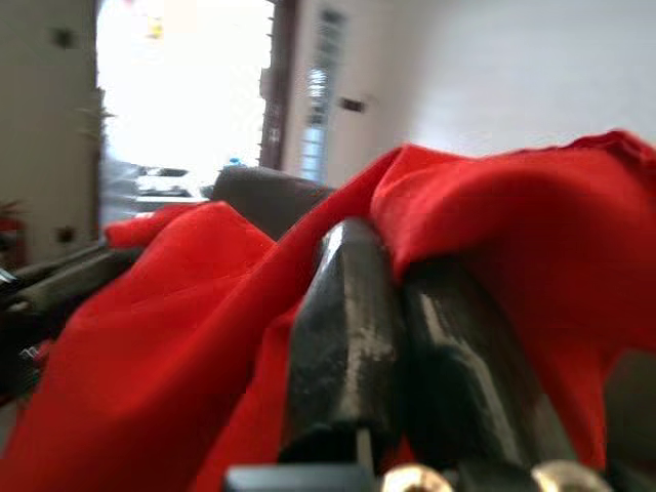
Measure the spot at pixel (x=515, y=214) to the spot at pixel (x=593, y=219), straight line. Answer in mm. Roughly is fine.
12
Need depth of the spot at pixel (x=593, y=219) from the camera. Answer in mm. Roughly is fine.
64
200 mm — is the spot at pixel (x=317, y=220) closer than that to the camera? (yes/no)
yes
